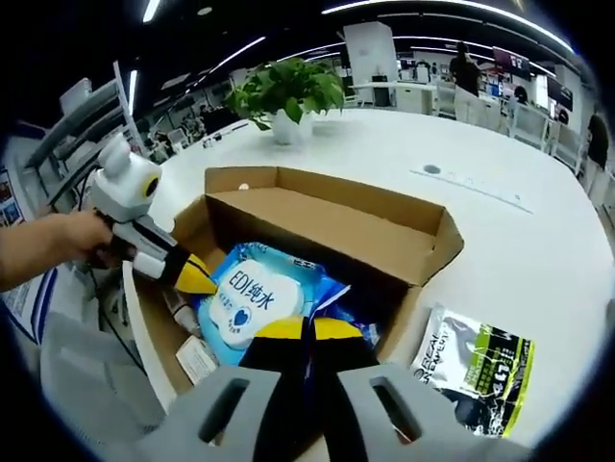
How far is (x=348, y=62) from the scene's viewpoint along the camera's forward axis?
13.562 feet

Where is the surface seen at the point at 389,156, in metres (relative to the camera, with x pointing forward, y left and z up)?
(0.434, -0.192, 0.168)

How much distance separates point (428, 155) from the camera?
0.413 metres

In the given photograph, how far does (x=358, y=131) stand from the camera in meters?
0.618

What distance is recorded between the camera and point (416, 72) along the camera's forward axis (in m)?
3.348

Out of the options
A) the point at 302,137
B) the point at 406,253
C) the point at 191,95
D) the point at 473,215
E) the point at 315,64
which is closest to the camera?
the point at 406,253

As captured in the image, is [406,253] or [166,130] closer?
[406,253]

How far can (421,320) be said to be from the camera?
16.6 cm

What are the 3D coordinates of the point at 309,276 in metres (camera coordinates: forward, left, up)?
(0.144, -0.001, -0.036)

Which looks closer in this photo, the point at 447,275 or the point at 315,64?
the point at 447,275

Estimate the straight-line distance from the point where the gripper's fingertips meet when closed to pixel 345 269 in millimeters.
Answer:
35

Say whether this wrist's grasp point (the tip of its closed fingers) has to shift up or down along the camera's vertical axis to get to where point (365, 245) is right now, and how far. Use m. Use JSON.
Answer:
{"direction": "up", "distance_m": 0.040}

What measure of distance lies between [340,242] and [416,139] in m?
0.522

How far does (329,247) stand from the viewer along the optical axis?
149 mm

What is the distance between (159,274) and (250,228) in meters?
0.114

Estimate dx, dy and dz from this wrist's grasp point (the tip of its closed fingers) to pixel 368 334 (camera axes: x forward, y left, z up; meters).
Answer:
(0.005, -0.034, -0.025)

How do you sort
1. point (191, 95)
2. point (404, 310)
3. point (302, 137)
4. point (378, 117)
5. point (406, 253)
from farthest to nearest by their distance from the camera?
point (191, 95), point (378, 117), point (302, 137), point (406, 253), point (404, 310)

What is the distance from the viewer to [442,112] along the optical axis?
2.013m

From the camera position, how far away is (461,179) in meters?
0.318

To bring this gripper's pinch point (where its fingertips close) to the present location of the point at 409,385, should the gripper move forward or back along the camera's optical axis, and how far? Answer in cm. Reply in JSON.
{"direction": "back", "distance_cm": 8.4}

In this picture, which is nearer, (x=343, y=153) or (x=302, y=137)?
(x=343, y=153)

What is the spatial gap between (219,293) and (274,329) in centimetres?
10.8

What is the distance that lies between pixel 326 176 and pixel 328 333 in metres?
0.262

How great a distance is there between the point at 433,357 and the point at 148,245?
29.7cm

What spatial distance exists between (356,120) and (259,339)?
0.840 m

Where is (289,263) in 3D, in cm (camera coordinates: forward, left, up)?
(16.2, 1.5, -2.9)

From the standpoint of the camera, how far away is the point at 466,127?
553 millimetres
